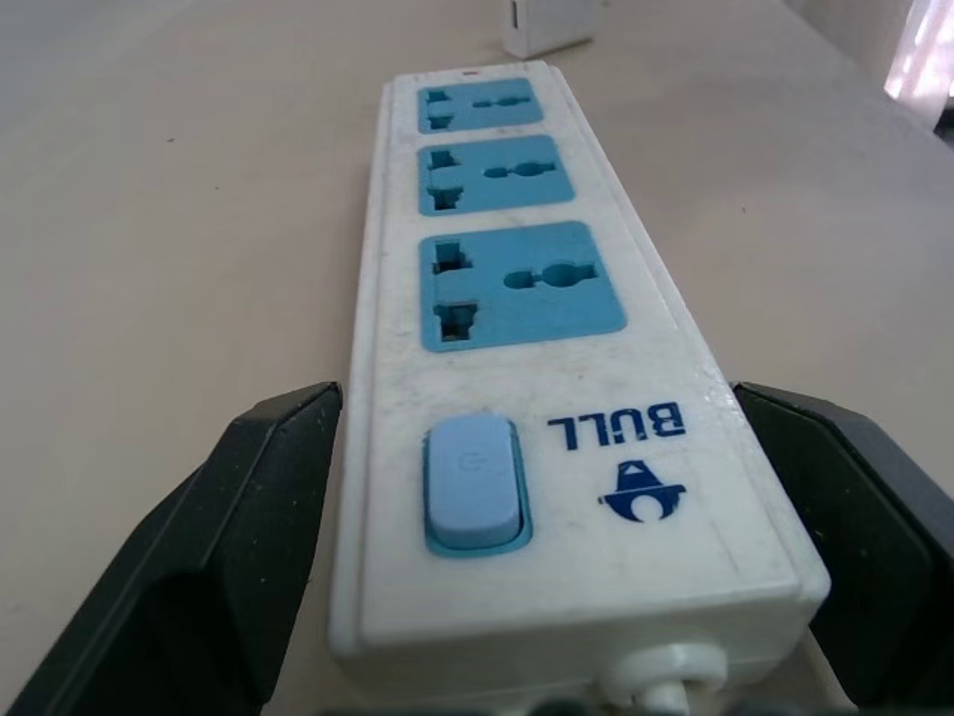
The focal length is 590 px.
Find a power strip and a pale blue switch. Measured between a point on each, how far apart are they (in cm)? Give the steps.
Power strip: at (568, 518), depth: about 6.9 cm
Pale blue switch: at (471, 466), depth: about 7.1 cm
Gap in the image plane: about 1.3 cm
Depth gap = 7.1 - 6.9 = 0.2 cm
Distance = sqrt(gap in the image plane^2 + depth gap^2) = sqrt(1.3^2 + 0.2^2) = 1.3 cm
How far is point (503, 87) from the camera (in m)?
0.166
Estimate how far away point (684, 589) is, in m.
0.062
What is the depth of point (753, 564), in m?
0.063
